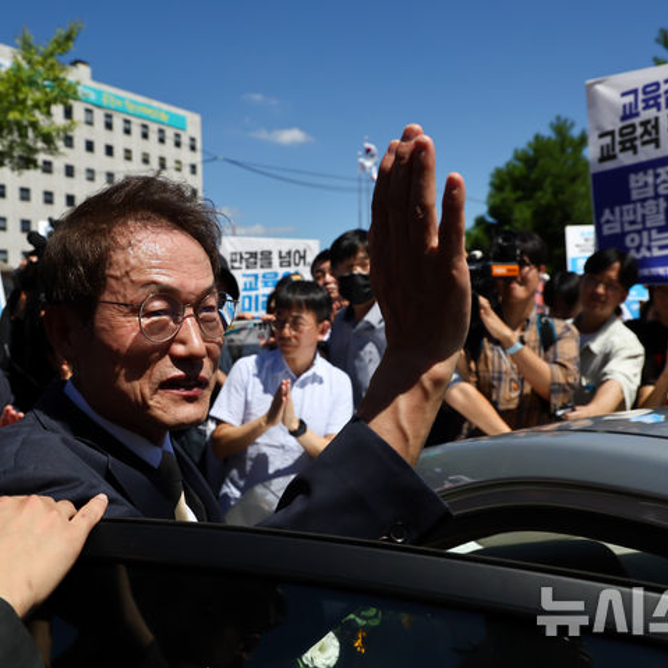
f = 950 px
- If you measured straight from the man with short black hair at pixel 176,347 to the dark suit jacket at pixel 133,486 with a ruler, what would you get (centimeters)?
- 13.6 centimeters
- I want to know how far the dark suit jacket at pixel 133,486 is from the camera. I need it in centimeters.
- 87.4 centimeters
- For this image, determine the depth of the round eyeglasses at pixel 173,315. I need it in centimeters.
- 91.0 centimeters
